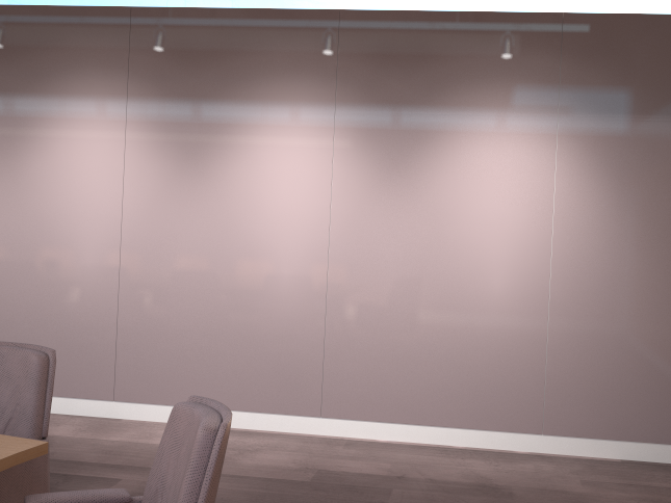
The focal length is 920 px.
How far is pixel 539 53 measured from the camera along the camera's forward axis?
20.6 ft

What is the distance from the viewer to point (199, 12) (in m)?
6.68

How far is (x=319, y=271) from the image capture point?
6.60m

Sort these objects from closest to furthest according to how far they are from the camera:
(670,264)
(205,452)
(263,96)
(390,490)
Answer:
(205,452)
(390,490)
(670,264)
(263,96)

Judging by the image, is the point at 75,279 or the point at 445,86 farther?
the point at 75,279

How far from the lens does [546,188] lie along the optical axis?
20.7 ft

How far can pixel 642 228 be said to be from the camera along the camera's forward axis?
6.21m

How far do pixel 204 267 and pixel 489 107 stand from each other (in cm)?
234

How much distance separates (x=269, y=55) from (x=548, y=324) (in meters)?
2.74

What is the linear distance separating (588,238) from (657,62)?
1.28 metres

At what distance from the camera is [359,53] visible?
650 cm

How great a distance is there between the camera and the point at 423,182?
6.45 meters

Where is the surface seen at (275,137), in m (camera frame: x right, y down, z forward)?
(-0.43, -0.82, 6.62)

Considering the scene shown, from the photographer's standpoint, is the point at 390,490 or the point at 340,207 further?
the point at 340,207

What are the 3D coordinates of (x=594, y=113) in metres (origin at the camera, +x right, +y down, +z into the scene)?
(1.77, -0.94, 6.24)

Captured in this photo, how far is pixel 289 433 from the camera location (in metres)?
6.64

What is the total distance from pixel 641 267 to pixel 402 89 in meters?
2.05

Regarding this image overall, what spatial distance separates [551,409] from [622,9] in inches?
113

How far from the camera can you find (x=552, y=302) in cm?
633

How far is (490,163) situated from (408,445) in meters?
2.04

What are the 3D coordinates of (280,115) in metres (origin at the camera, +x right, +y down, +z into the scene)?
(-0.40, -0.98, 6.61)

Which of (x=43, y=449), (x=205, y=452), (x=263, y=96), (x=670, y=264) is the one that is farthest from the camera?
(x=263, y=96)

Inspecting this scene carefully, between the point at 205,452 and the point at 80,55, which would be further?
the point at 80,55
